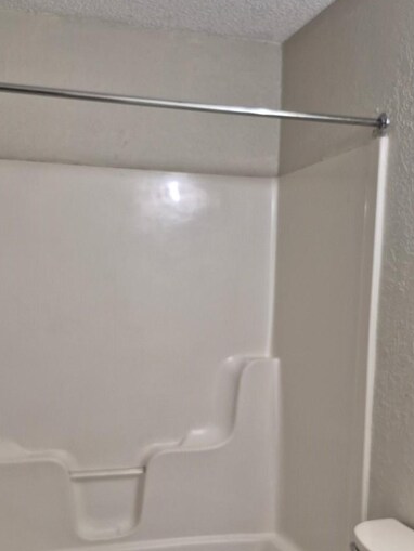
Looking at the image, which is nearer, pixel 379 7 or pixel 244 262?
pixel 379 7

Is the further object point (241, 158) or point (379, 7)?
point (241, 158)

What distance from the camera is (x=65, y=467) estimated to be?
230 cm

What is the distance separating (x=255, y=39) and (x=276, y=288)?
1015mm

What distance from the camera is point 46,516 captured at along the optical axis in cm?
225

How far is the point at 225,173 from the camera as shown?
263cm

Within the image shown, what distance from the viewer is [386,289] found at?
183 cm

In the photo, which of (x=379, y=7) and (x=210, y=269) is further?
(x=210, y=269)

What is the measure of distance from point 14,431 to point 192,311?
2.80 feet

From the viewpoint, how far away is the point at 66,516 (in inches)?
89.5

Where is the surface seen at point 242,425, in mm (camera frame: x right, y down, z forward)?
(146, 625, 2494)

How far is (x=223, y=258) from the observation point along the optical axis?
259cm

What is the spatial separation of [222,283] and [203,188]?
0.39m

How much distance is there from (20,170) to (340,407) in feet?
4.77

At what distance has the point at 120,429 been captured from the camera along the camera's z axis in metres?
2.44

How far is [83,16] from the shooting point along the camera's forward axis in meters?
2.43

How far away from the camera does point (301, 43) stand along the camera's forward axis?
2.52 metres

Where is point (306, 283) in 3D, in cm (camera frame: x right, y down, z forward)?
(38, 3, 236)

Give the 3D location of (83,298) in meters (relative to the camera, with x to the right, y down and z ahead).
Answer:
(-0.48, 0.09, 2.41)

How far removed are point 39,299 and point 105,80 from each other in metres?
0.89

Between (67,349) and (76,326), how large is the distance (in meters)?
0.10
